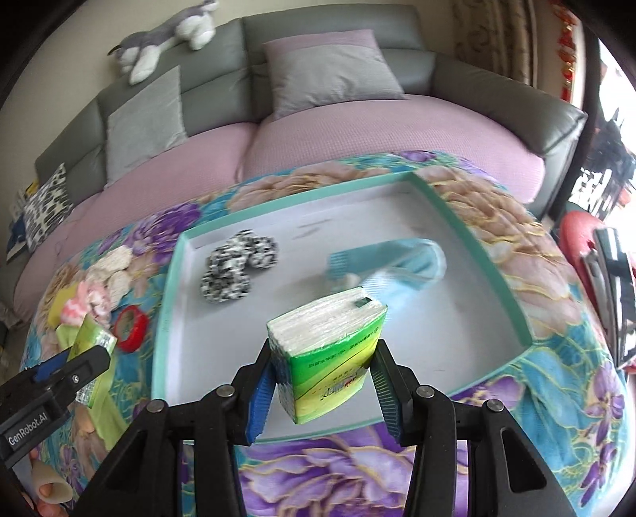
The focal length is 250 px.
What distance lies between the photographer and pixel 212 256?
19.8 cm

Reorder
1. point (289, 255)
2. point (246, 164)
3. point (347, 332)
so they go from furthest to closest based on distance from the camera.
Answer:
point (246, 164) → point (289, 255) → point (347, 332)

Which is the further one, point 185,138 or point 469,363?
point 185,138

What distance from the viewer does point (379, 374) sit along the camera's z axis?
0.320ft

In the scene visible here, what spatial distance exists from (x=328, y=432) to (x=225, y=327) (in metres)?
0.131

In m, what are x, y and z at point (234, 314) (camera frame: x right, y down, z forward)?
(-0.080, 0.031, 0.212)

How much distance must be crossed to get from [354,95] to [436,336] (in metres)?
0.703

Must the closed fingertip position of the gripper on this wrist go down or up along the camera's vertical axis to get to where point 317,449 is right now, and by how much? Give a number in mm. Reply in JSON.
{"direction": "down", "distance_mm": 80}

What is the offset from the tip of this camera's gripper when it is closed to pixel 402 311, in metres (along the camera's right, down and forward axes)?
(0.062, -0.011, 0.058)

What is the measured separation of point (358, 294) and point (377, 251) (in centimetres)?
8.8

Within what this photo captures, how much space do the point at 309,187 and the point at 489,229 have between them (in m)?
0.235

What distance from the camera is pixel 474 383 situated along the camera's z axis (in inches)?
4.96

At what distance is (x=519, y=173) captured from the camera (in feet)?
1.382

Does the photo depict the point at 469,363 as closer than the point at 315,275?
Yes

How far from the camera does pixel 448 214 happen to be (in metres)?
0.216

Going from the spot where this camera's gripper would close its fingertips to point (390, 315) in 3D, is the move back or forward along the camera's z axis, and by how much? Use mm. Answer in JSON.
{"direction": "forward", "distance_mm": 48}

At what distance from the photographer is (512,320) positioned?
0.480 feet

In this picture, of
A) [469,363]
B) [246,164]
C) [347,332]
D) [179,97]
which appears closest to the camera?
[347,332]

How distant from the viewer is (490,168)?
407 millimetres

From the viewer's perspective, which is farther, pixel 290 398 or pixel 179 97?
pixel 179 97

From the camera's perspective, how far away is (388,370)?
0.089m

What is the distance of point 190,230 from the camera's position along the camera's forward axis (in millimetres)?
258

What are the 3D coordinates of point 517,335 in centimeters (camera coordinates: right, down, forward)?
(14.9, 4.2, 13.9)

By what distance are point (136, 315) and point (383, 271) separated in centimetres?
25.7

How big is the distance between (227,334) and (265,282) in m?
0.060

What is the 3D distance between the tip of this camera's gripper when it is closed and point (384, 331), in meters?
0.070

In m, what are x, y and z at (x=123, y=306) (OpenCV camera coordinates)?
(-0.264, 0.034, 0.245)
